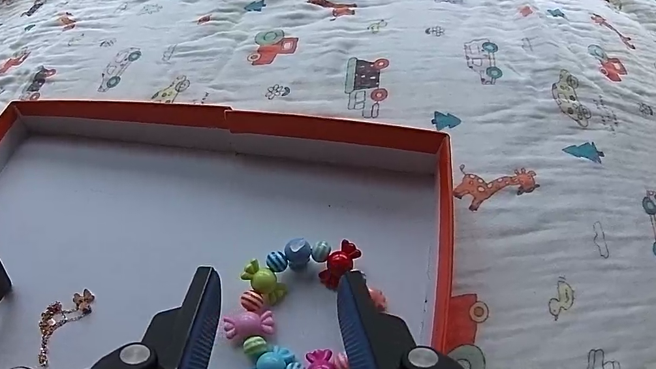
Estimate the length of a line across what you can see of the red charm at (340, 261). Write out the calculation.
True size ≈ 2.2 cm
Edge pixels: (322, 282), (355, 245)
Size in pixels = √((355 - 322)² + (282 - 245)²) = 50 px
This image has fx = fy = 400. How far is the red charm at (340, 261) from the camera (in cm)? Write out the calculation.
Distance from the camera = focal length · true size / size in pixels = 400 · 2.2 / 50 = 17.6 cm
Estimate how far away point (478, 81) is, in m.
0.242
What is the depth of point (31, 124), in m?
0.265
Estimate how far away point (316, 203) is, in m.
0.200
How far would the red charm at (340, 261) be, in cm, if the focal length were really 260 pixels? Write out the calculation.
Distance from the camera = focal length · true size / size in pixels = 260 · 2.2 / 50 = 11.4 cm
